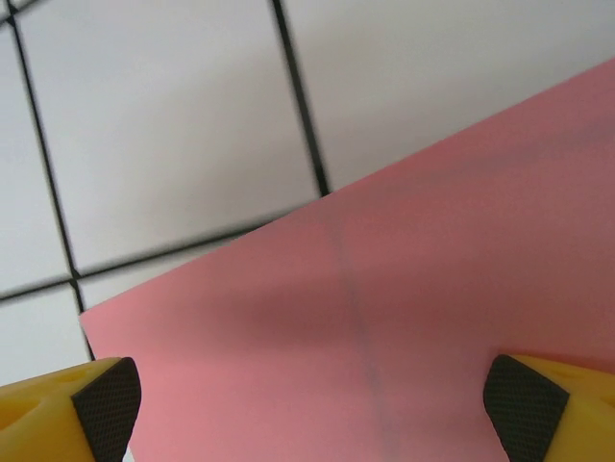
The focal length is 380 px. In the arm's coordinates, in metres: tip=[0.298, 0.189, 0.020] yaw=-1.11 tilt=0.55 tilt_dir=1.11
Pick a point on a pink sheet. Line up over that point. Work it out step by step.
Pink sheet: pixel (336, 336)
Going straight down, the gripper lands at: (331, 357)
Offset right in the picture ≈ 0.002 m
Offset up in the picture ≈ 0.006 m
Picture right, in the arm's axes = (cos(yaw), sin(yaw)) = (cos(-1.11), sin(-1.11)) = (0.445, -0.896)
Picture up, in the arm's axes = (-sin(yaw), cos(yaw)) = (0.896, 0.445)
Move = offset right × picture right + offset up × picture up = 0.002 × (0.445, -0.896) + 0.006 × (0.896, 0.445) = (0.006, 0.001) m
Goal = tip + move = (0.298, 0.189) + (0.006, 0.001) = (0.304, 0.190) m
Distance to move = √(0.006² + 0.001²) = 0.006 m
Already lined up (within 0.02 m)? 0.006 < 0.02, so yes
